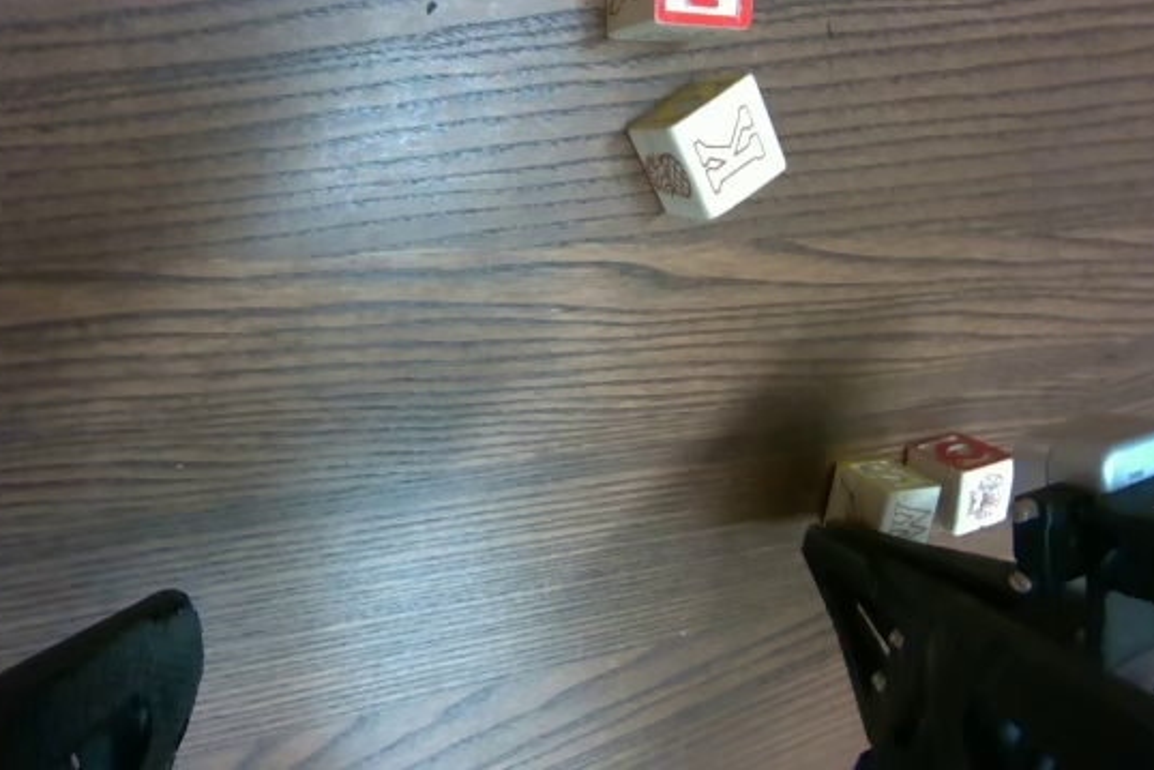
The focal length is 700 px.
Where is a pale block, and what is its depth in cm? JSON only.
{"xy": [882, 500], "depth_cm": 27.4}
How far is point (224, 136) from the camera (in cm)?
17.9
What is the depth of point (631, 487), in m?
0.259
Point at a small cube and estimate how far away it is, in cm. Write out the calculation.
Position in the image: (706, 140)
Opposite edges: (648, 178), (769, 118)
Apparent size = sqrt((769 - 648)**2 + (178 - 118)**2) = 135 px
Actual size ~ 3.9 cm
Depth = focal length * actual size / apparent size = 700 * 3.9 / 135 = 20.2 cm
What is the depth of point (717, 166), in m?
0.198
